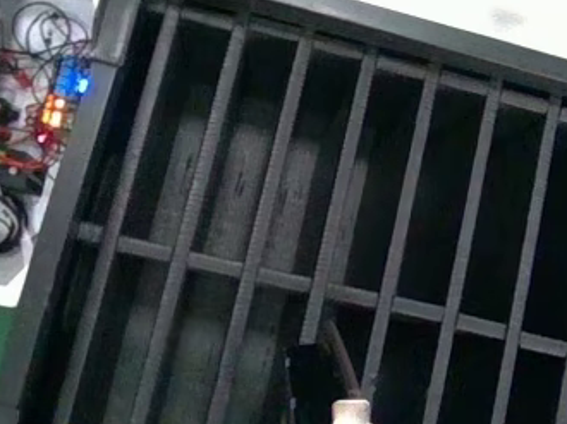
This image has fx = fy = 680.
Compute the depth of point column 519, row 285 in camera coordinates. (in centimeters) Roughly 39.3 cm.
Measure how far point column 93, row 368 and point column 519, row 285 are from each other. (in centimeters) My estimate is 25.6 cm.
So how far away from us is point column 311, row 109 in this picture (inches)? 19.6 in, roughly.
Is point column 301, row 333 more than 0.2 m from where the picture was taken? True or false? true
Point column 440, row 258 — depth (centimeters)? Estimated at 41.8 cm.
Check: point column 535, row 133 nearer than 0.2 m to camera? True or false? false
